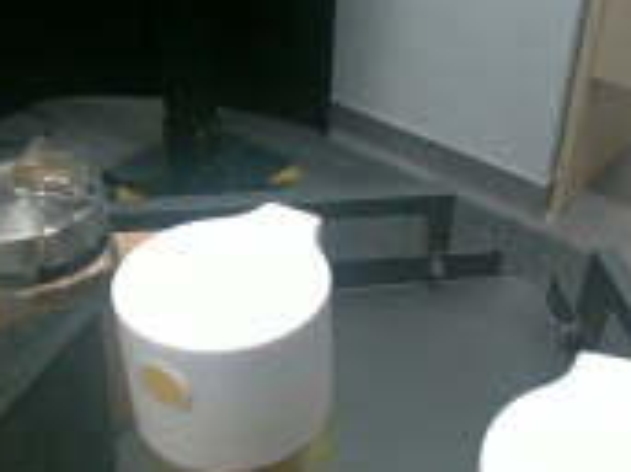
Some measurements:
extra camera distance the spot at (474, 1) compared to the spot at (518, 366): 150 cm.
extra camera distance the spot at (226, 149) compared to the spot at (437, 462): 169 cm.
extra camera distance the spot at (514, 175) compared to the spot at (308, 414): 175 cm.
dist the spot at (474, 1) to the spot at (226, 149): 69 cm.
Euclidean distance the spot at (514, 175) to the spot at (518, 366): 167 cm.
